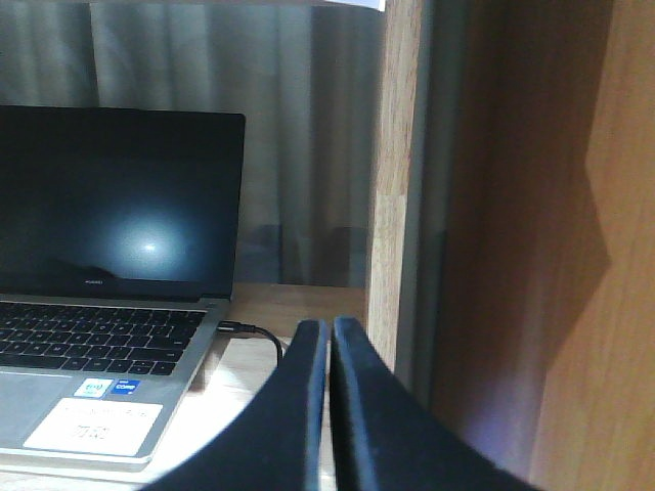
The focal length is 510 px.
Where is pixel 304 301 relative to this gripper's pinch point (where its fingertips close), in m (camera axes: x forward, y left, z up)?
(0.470, 0.028, -0.055)

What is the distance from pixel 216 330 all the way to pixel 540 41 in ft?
1.354

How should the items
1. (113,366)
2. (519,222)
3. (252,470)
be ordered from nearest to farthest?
1. (252,470)
2. (113,366)
3. (519,222)

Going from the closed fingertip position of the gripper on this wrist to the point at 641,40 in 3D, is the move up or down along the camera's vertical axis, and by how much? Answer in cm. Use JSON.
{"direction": "up", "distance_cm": 15.0}

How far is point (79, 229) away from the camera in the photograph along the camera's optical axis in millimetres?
562

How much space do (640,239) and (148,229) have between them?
0.464m

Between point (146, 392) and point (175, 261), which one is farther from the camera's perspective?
point (175, 261)

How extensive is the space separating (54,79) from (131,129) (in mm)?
169

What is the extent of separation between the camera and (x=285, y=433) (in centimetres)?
7.1

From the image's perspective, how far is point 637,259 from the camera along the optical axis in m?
0.325

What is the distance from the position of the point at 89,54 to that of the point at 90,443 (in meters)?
0.498

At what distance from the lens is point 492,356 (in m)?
0.572

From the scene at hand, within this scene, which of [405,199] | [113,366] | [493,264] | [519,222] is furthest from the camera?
[493,264]

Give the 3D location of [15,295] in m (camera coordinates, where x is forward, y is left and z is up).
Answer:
(0.547, 0.337, -0.071)

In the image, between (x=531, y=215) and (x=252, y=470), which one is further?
(x=531, y=215)

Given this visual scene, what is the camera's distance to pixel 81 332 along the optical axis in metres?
0.480

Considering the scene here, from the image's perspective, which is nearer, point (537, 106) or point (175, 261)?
point (537, 106)

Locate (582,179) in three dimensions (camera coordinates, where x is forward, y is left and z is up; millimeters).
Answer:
(382, -191, 37)

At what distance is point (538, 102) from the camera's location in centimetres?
45.8

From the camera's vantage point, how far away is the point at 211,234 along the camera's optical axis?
1.855ft

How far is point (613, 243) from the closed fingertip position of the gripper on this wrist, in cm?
29.9

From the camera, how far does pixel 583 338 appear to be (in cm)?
38.2

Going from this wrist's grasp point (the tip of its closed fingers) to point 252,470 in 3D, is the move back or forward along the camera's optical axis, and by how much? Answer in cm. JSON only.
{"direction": "back", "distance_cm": 5.9}

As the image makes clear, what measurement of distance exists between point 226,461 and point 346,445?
0.030 meters

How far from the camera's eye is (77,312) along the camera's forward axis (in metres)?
0.517

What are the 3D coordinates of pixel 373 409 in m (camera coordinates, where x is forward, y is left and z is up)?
(0.079, -0.007, -0.028)

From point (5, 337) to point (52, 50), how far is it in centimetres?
37.6
